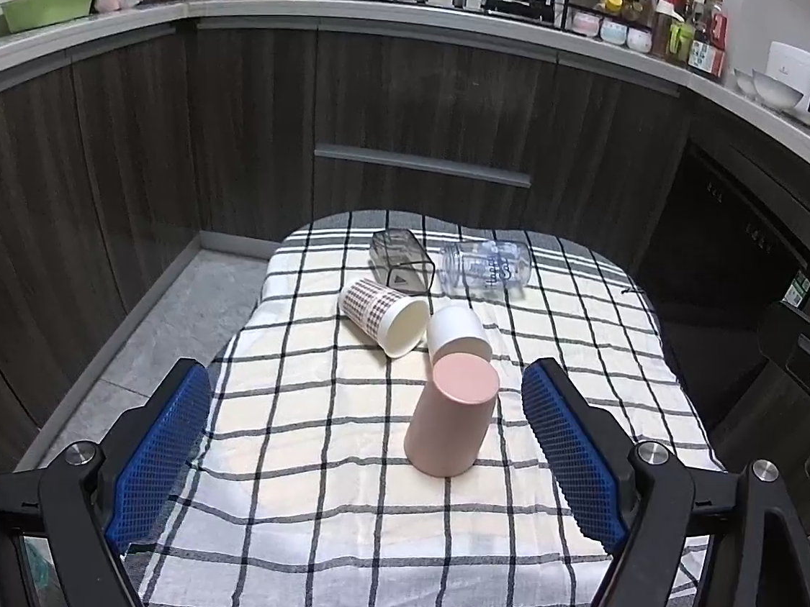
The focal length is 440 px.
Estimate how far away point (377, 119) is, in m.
1.107
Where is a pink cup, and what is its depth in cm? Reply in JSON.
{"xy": [451, 414], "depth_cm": 32.9}
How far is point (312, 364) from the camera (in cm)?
48.1
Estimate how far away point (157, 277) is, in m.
1.185
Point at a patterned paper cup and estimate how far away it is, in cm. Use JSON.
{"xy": [381, 306], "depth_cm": 48.3}
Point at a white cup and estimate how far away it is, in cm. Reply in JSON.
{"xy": [457, 333], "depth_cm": 45.1}
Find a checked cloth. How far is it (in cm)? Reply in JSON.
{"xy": [300, 513], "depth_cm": 32.9}
